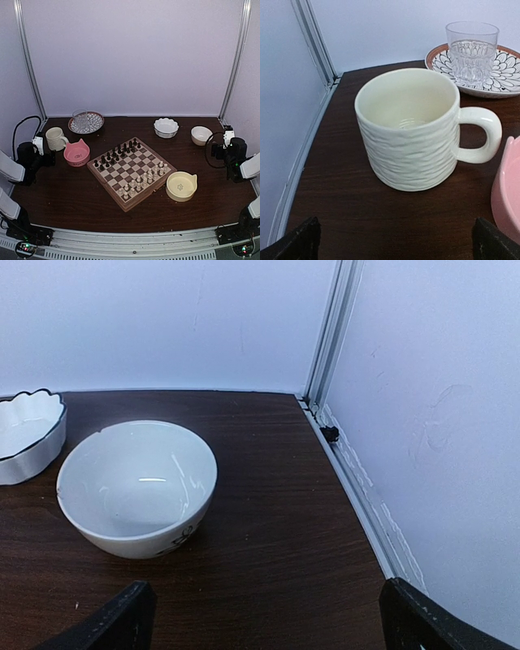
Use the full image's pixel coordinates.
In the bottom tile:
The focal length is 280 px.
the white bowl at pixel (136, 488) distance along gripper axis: 12.2 centimeters
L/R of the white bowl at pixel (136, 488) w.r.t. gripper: left
